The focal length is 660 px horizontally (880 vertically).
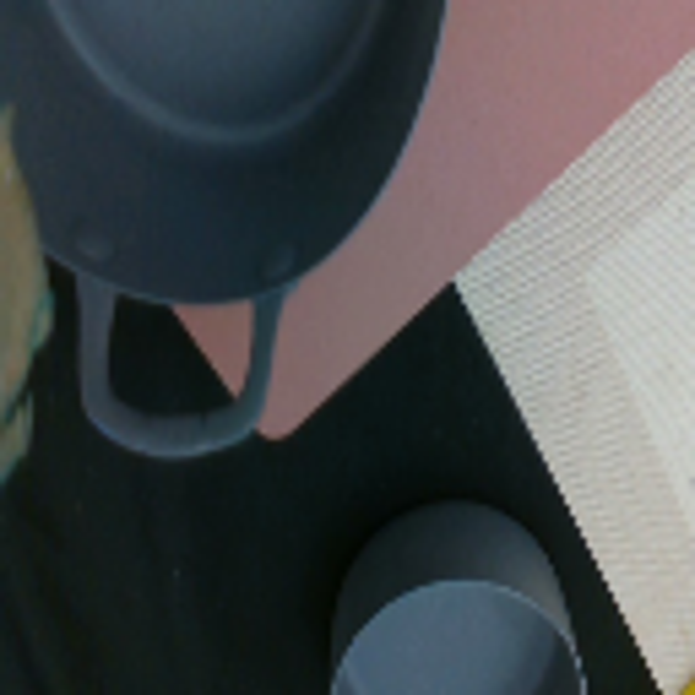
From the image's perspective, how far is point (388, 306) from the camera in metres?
0.226

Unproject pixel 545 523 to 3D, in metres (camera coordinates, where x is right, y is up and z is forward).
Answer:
(0.093, -0.059, 0.309)

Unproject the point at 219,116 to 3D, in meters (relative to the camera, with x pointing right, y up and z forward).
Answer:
(-0.040, 0.057, 0.212)

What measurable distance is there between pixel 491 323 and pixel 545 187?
0.205 feet

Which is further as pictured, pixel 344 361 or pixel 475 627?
pixel 475 627

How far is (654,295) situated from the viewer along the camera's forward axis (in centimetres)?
27.0

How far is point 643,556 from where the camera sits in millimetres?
321

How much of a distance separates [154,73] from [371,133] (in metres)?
0.070

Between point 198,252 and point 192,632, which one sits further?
point 192,632

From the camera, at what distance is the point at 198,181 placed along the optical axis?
0.682 feet

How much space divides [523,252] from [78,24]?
16.6 centimetres

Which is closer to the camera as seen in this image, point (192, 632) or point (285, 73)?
point (285, 73)

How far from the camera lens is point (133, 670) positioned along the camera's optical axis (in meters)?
0.323

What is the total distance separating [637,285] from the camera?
0.877 feet

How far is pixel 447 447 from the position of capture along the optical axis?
29.0 centimetres

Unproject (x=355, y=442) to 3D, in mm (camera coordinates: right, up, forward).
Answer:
(4, -29, 285)

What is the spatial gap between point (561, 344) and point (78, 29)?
0.198 meters

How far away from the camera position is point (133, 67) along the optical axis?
0.677 feet

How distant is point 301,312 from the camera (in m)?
0.224

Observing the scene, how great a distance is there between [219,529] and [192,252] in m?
0.129

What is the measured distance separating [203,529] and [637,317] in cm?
19.7
